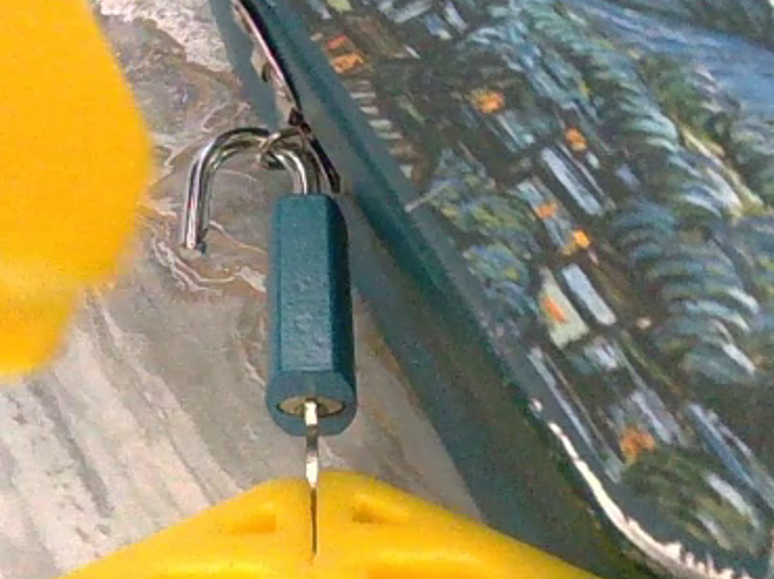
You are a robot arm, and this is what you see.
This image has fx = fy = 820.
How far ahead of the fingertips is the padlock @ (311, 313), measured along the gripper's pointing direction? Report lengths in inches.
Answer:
0.5 inches
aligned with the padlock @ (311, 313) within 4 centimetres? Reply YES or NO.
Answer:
YES
